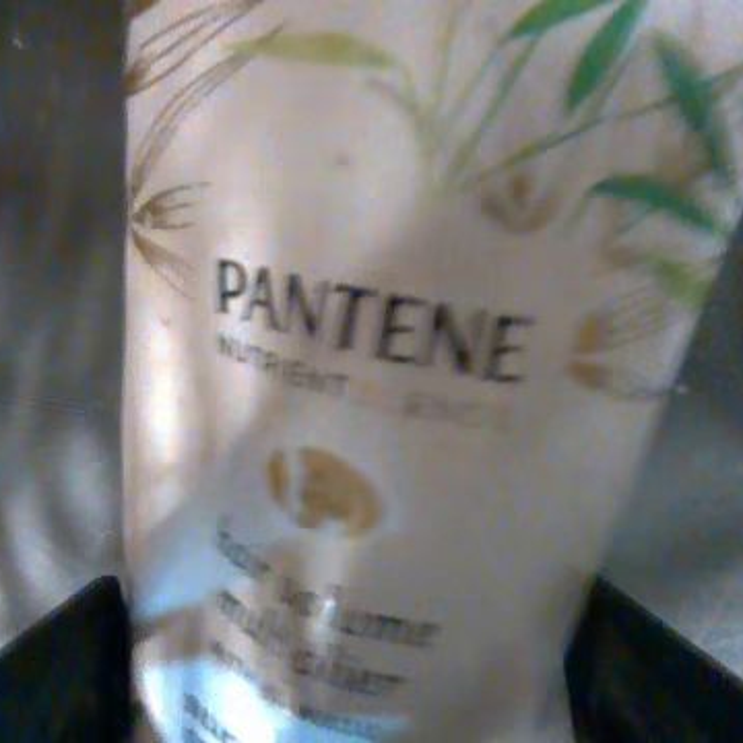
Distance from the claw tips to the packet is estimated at 6cm.
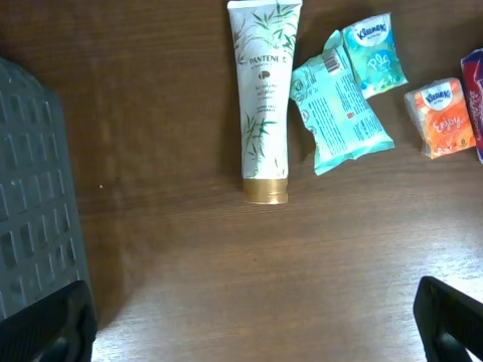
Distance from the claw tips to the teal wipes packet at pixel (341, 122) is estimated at 27cm.
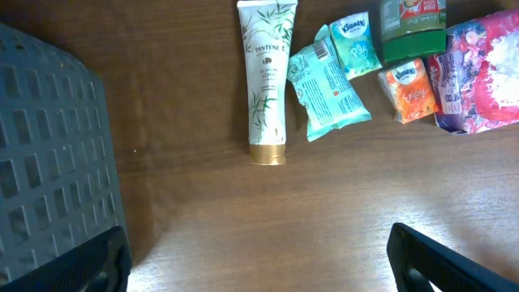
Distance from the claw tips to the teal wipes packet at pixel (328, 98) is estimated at 27cm.
